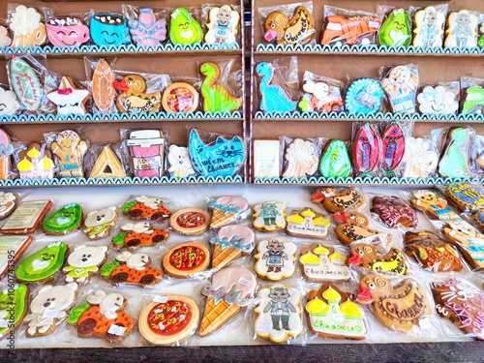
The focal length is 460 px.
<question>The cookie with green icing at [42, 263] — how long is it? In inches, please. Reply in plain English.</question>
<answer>At its longest, the cookie with green icing at [42, 263] measures roughly 4.0 inches.</answer>
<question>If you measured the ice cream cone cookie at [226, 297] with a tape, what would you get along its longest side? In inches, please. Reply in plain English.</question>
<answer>The object referred to as the ice cream cone cookie at [226, 297] is roughly 5.0 inches long.</answer>
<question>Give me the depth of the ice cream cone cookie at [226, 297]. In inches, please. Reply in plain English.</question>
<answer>From the lens, the ice cream cone cookie at [226, 297] is about 28.3 inches away.</answer>
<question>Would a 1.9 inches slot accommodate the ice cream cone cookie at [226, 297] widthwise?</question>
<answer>No</answer>
